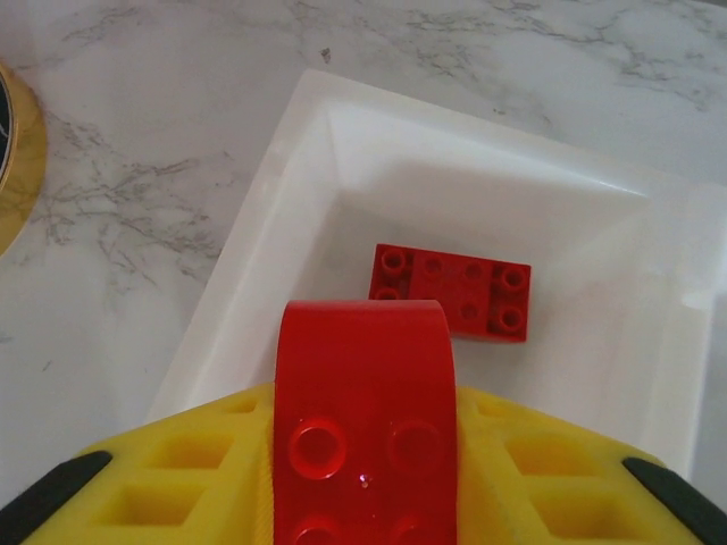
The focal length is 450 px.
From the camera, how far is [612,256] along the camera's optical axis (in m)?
0.138

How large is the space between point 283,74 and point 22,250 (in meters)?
0.154

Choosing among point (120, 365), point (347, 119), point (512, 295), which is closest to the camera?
point (347, 119)

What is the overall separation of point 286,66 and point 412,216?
0.113 metres

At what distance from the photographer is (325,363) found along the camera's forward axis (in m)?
0.080

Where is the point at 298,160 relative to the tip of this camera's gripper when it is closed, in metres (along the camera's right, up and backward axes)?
(-0.020, 0.063, -0.038)

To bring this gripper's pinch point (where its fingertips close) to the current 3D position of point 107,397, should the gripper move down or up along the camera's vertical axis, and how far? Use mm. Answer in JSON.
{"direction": "down", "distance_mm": 26}

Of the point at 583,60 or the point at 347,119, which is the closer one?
the point at 347,119

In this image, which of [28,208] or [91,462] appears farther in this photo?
[28,208]

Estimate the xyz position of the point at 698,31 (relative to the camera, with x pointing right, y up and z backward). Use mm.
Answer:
(177, 126, -232)

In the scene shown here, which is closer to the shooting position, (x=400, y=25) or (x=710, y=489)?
(x=710, y=489)

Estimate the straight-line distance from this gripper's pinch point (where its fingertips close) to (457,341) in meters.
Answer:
0.104

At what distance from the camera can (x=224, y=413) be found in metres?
0.078

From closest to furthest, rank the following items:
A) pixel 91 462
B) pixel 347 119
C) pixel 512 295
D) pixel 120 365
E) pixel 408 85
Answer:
pixel 91 462
pixel 347 119
pixel 512 295
pixel 120 365
pixel 408 85

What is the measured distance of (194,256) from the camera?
20.7 cm

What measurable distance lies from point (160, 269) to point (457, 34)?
193 millimetres

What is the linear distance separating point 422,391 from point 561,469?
0.025m

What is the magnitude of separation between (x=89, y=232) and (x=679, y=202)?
0.237m

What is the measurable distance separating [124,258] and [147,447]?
6.45 inches

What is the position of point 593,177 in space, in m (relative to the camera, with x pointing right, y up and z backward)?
(0.067, 0.027, -0.128)

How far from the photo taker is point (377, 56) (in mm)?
232

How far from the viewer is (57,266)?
207 millimetres

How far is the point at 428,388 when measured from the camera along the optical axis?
78 millimetres

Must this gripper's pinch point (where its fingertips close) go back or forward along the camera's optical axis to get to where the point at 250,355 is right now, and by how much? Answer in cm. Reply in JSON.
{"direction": "forward", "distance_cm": 5.3}

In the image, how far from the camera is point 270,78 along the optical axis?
0.230 m

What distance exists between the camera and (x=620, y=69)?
0.745 feet

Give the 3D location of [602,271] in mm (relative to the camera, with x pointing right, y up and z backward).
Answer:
(78, 0, -144)
